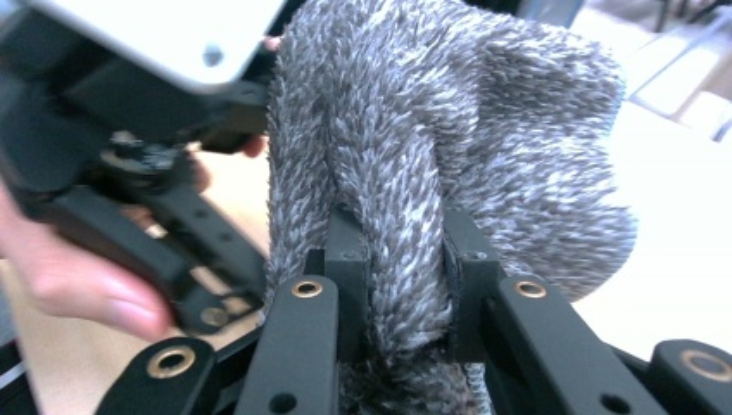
Given the surface at x=304, y=305 and the surface at x=38, y=396, the farther one from the lens is the surface at x=38, y=396.
Of the two, the surface at x=266, y=396 and the surface at x=73, y=159, the one nearest the camera is the surface at x=266, y=396.
In this image, the surface at x=21, y=353 is behind the surface at x=546, y=305 by roughly 13.3 cm.
Seen from the camera, the surface at x=444, y=315 lies at a depth of 7.9 cm.
The direct distance between the surface at x=73, y=159 and the surface at x=38, y=396 works out to 16.8 cm.
